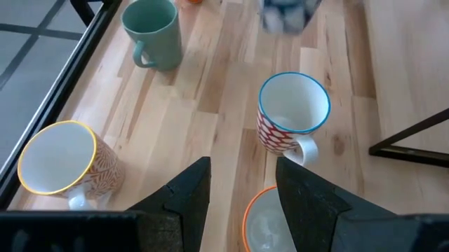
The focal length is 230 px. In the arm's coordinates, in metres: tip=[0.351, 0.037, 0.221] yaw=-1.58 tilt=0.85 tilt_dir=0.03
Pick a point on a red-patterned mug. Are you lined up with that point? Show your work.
Red-patterned mug: pixel (291, 115)
Going straight down, the gripper lands at: (242, 222)
Error right in the picture ≈ 0.074 m
Error up in the picture ≈ 0.135 m
Picture right, in the arm's axes = (cos(yaw), sin(yaw)) = (cos(-1.58), sin(-1.58)) = (-0.009, -1.000)
Picture up, in the arm's axes = (-sin(yaw), cos(yaw)) = (1.000, -0.009)
Move = error right × picture right + error up × picture up = 0.074 × (-0.009, -1.000) + 0.135 × (1.000, -0.009) = (0.134, -0.075) m
Goal = tip + move = (0.351, 0.037) + (0.134, -0.075) = (0.485, -0.038) m
Length of the move = √(0.134² + (-0.075)²) = 0.154 m
Lined up (within 0.02 m)? 0.154 ≥ 0.02, so no
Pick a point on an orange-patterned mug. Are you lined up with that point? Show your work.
Orange-patterned mug: pixel (59, 164)
Going straight down, the gripper lands at: (242, 222)
Error right in the picture ≈ -0.211 m
Error up in the picture ≈ 0.053 m
Picture right, in the arm's axes = (cos(yaw), sin(yaw)) = (cos(-1.58), sin(-1.58)) = (-0.009, -1.000)
Picture up, in the arm's axes = (-sin(yaw), cos(yaw)) = (1.000, -0.009)
Move = error right × picture right + error up × picture up = -0.211 × (-0.009, -1.000) + 0.053 × (1.000, -0.009) = (0.055, 0.211) m
Goal = tip + move = (0.351, 0.037) + (0.055, 0.211) = (0.406, 0.248) m
Length of the move = √(0.055² + 0.211²) = 0.218 m
Lined up (within 0.02 m)? 0.218 ≥ 0.02, so no
